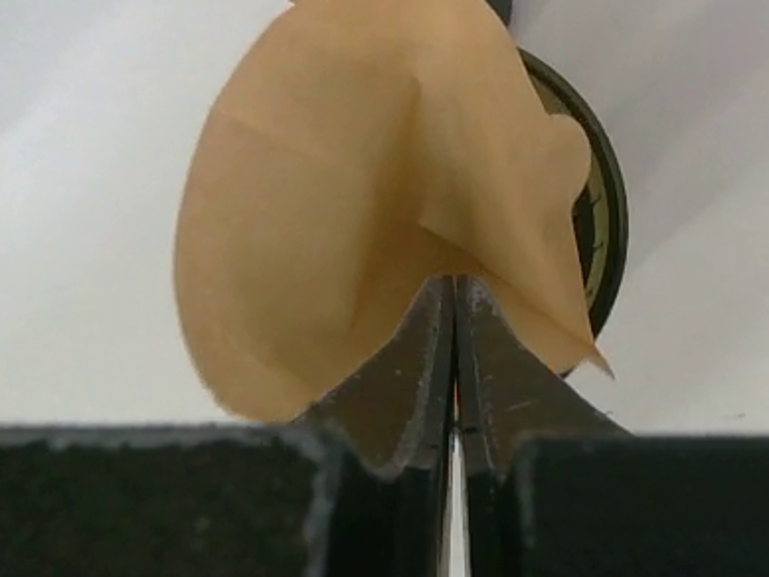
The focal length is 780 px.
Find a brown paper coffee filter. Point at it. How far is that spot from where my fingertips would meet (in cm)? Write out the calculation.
Where the fingertips would meet: at (455, 292), depth ≈ 14.9 cm
Brown paper coffee filter: at (380, 151), depth ≈ 20.9 cm
Ahead = object depth − fingertip depth = 20.9 − 14.9 = 6.0 cm
Right of the fingertips ≈ -2.1 cm
Down from the fingertips ≈ -3.1 cm
Total distance = √(ahead² + right² + down²) = √(6.0² + (-2.1)² + (-3.1)²) = 7.1 cm
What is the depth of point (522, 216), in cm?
16.8
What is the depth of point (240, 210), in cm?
19.0
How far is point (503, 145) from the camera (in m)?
0.170
